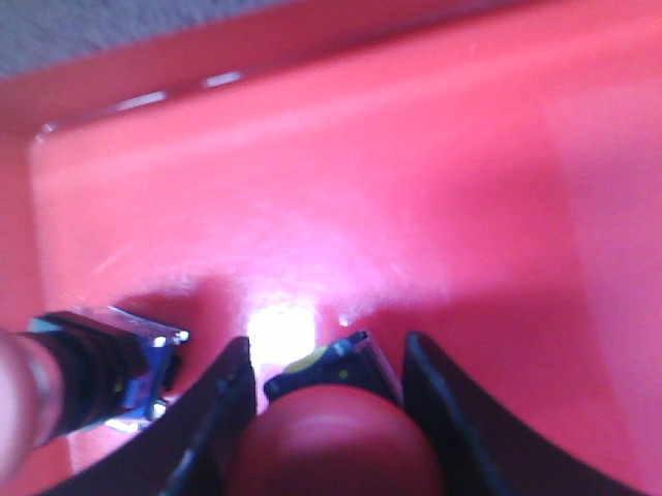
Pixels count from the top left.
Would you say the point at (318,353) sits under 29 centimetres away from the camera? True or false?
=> True
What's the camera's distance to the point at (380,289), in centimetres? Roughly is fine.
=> About 17 centimetres from the camera.
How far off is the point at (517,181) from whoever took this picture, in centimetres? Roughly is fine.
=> Somewhere near 17 centimetres.
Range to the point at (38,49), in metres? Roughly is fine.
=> I'd say 0.15 metres.
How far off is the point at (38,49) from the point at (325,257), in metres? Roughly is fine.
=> Somewhere around 0.11 metres.
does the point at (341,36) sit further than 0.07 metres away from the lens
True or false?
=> True
